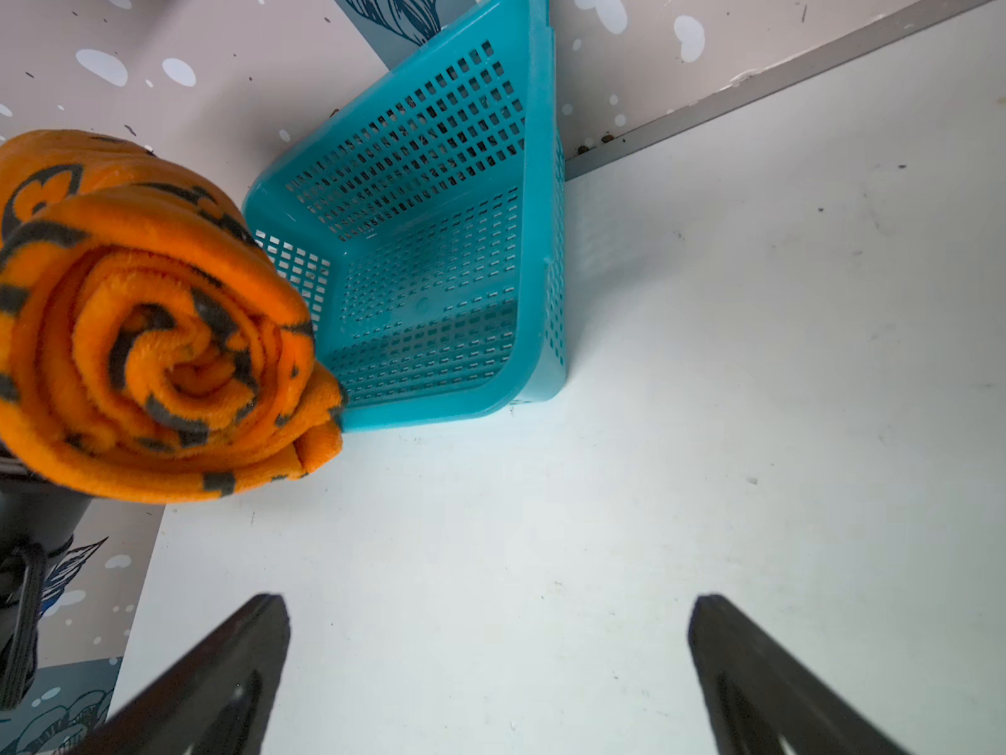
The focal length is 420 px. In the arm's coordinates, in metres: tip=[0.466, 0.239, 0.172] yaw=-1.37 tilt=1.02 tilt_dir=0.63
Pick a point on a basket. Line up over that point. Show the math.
Basket: pixel (405, 216)
Where the gripper would land: (660, 596)
Error right in the image ≈ -0.187 m
Error up in the image ≈ 0.314 m
Image right, in the arm's axes = (cos(yaw), sin(yaw)) = (cos(-1.37), sin(-1.37)) = (0.199, -0.980)
Image up, in the arm's axes = (-sin(yaw), cos(yaw)) = (0.980, 0.199)
Move = error right × image right + error up × image up = -0.187 × (0.199, -0.980) + 0.314 × (0.980, 0.199) = (0.271, 0.246) m
New position = tip + move = (0.466, 0.239) + (0.271, 0.246) = (0.737, 0.485) m
Distance to move = √(0.271² + 0.246²) = 0.366 m
Lined up before moving (within 0.02 m)? 0.366 ≥ 0.02, so no
